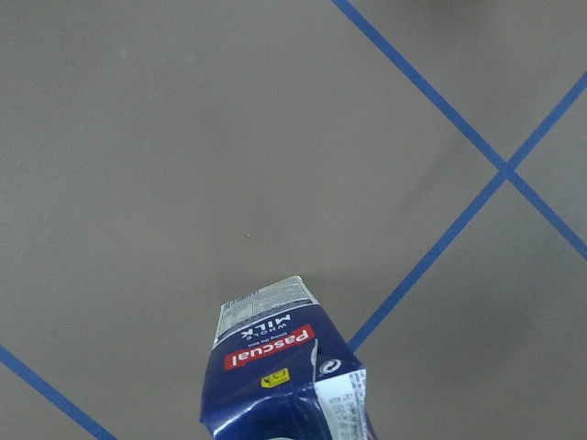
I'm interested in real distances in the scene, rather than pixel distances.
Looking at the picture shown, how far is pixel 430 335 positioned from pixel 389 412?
3.03 inches

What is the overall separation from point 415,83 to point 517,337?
0.817 ft

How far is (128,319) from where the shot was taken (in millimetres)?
350

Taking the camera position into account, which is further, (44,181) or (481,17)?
(481,17)

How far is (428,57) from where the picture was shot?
37.3cm

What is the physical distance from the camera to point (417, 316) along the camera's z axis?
380 millimetres

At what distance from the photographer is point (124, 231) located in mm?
347

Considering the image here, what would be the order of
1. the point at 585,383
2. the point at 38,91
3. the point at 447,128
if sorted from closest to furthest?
1. the point at 38,91
2. the point at 447,128
3. the point at 585,383

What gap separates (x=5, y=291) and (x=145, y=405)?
0.14 metres

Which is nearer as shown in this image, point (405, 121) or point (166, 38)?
point (166, 38)

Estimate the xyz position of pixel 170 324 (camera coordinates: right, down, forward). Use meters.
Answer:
(-0.103, 0.084, 0.354)

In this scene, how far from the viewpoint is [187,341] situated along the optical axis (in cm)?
35.6

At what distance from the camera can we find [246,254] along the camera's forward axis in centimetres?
36.0

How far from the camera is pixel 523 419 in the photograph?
39.5 centimetres

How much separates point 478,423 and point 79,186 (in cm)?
40.5

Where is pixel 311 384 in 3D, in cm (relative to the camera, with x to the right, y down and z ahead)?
(0.7, 6.2, 16.4)

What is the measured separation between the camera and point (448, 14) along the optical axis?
373 millimetres

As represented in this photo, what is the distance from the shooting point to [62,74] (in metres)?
0.34

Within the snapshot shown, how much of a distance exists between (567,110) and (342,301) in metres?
0.27

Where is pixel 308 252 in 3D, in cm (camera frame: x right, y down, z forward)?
(1.3, 2.6, 36.6)

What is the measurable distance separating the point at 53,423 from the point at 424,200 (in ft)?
1.19

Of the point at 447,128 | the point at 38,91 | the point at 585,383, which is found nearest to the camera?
the point at 38,91

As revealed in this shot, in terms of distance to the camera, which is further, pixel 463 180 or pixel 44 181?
pixel 463 180
